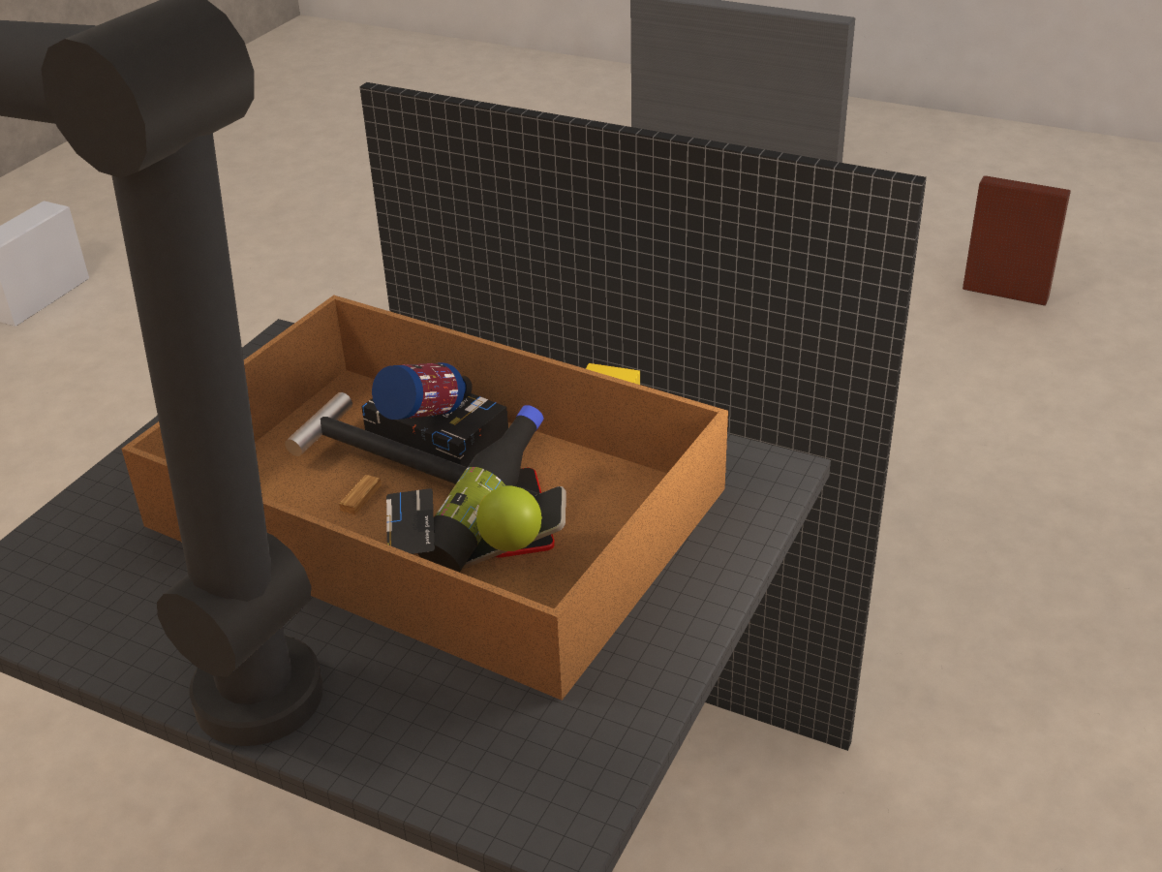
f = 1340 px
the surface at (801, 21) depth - 3.86 m
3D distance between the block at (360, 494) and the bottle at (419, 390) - 0.16 m
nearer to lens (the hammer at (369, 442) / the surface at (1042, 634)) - the hammer at (369, 442)
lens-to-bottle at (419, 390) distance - 1.61 m
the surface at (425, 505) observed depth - 1.55 m
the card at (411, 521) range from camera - 1.53 m
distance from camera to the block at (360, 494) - 1.66 m
